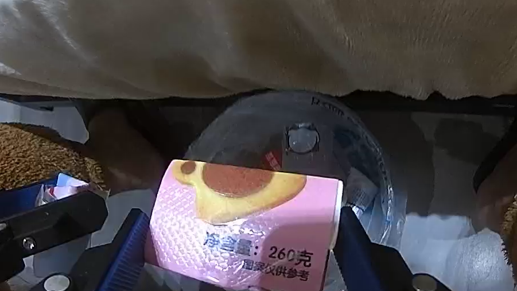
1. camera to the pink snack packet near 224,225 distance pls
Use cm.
around 10.7 cm
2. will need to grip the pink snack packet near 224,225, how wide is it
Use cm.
around 3.9 cm
